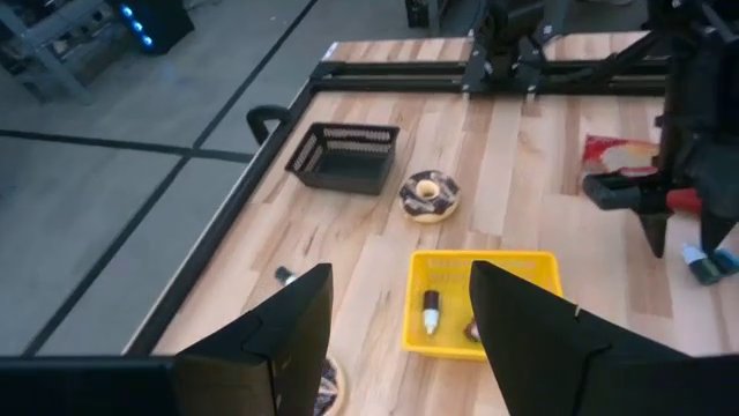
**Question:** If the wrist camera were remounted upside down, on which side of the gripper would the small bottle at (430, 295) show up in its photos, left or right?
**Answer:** left

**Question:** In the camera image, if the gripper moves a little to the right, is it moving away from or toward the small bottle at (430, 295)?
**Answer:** toward

